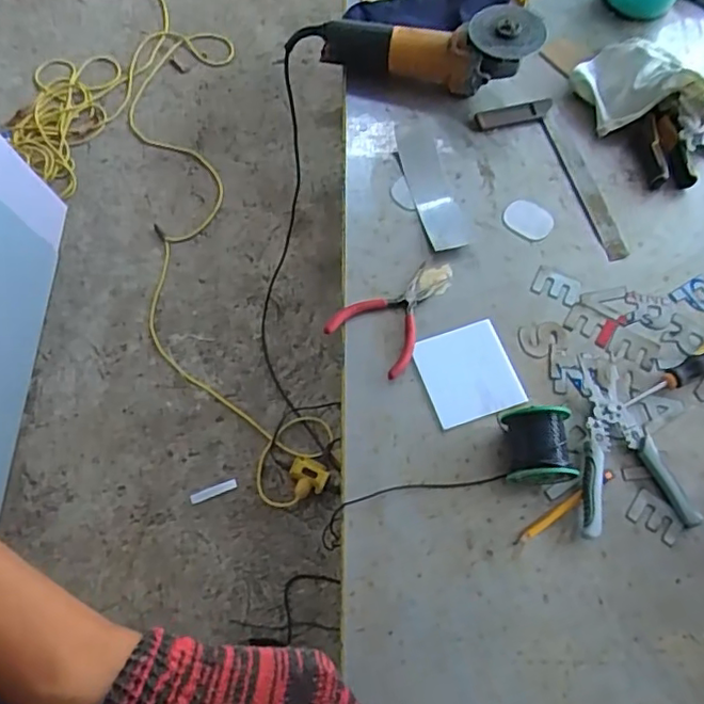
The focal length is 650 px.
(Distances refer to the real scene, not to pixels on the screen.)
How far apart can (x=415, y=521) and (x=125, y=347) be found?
1072 mm

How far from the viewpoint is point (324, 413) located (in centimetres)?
147.9

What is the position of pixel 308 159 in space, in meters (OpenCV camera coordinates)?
(-0.115, -0.514, 1.729)

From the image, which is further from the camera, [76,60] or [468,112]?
[76,60]

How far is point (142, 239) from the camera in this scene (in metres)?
1.650

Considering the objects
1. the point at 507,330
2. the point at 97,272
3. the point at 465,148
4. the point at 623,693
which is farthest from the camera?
the point at 97,272

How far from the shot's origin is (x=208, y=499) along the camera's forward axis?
1395 mm

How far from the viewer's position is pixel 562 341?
749 millimetres

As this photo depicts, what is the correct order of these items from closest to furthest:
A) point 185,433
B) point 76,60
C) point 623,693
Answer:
point 623,693, point 185,433, point 76,60

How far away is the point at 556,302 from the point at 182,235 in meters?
1.124

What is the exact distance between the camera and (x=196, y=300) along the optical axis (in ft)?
5.182

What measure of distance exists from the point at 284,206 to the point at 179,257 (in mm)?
300

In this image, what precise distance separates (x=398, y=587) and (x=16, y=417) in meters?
1.123

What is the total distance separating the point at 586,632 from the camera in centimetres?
62.6

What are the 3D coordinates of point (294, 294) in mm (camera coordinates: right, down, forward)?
(-142, -142, 1610)

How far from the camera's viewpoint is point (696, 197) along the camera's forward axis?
83.5 cm

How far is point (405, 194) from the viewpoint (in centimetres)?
82.3

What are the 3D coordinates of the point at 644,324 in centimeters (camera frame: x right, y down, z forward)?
(34.5, -3.2, 76.3)

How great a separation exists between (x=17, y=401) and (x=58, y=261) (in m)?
0.368

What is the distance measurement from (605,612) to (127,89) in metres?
1.764

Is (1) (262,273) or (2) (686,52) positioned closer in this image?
(2) (686,52)

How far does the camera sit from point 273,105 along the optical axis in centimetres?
182.5

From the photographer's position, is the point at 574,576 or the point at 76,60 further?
the point at 76,60
